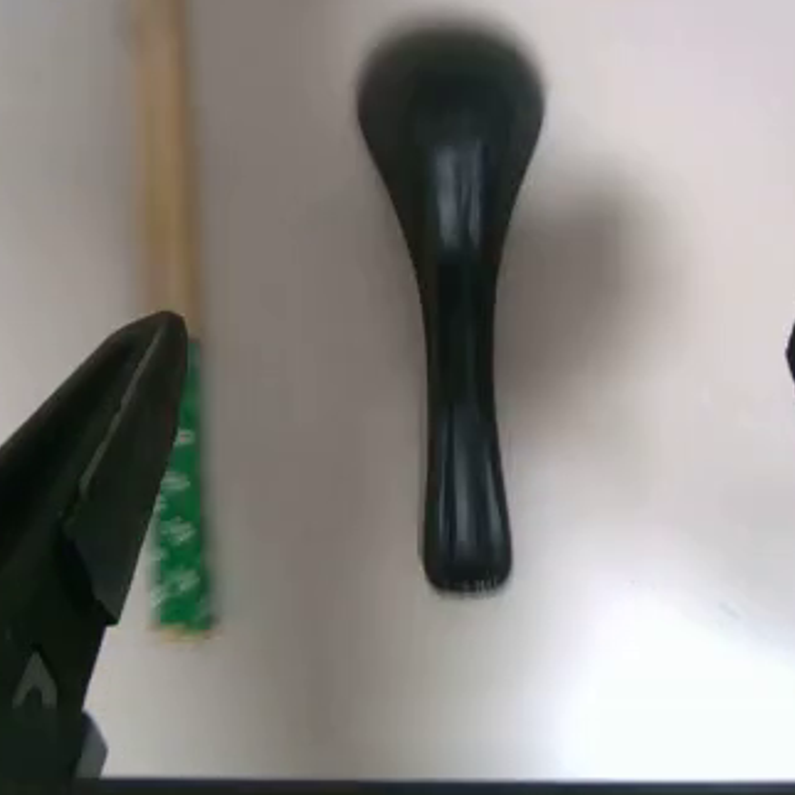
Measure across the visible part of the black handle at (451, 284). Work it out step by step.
Actual span: about 13.9 cm
Edges: (451, 30), (451, 591)
Span in pixels = 591 - 30 = 561 px
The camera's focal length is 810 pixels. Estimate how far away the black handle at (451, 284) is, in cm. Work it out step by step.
Depth = focal length * actual span / span in pixels = 810 * 13.9 / 561 = 20.1 cm
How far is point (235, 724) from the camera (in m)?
0.20
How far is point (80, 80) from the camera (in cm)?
21.3
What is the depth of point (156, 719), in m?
0.20
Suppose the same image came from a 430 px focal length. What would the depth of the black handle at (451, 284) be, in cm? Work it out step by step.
Depth = focal length * actual span / span in pixels = 430 * 13.9 / 561 = 10.7 cm
